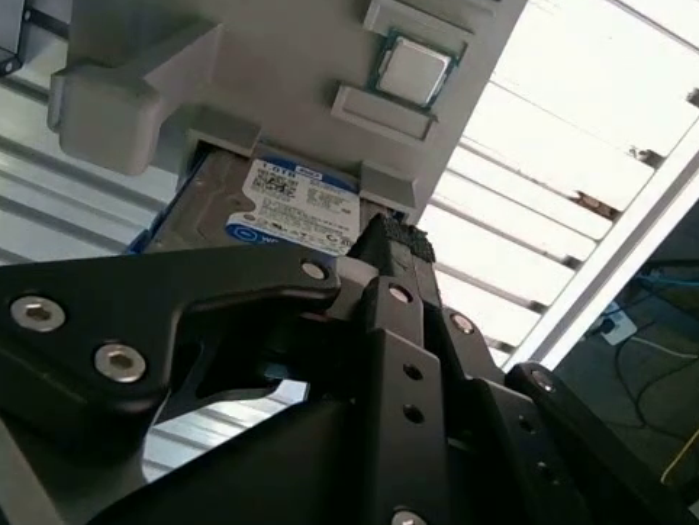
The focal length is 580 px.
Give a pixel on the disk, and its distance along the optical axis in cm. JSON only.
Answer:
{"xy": [292, 202], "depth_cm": 27.9}

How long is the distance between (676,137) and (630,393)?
139.3 centimetres

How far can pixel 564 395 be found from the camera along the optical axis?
0.120 metres

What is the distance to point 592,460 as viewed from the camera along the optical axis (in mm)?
103

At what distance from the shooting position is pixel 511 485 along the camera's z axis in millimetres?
82

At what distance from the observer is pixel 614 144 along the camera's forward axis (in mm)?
342

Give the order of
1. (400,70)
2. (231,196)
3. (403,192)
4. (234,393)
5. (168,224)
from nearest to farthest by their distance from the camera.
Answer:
(234,393) → (168,224) → (231,196) → (400,70) → (403,192)

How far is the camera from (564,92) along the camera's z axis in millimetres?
326

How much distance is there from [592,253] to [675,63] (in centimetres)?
12.3

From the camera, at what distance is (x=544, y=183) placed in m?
0.355

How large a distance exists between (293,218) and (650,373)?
1514mm

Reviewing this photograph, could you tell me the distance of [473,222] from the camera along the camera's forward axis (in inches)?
14.47

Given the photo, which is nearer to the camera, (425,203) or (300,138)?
(300,138)

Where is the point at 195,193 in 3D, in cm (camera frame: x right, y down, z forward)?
(-6.7, -3.0, 25.2)

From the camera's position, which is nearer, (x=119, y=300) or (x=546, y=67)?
(x=119, y=300)

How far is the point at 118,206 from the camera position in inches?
14.39

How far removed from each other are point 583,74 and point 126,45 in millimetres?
250

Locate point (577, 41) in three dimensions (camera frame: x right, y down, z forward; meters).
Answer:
(0.124, -0.120, 0.312)
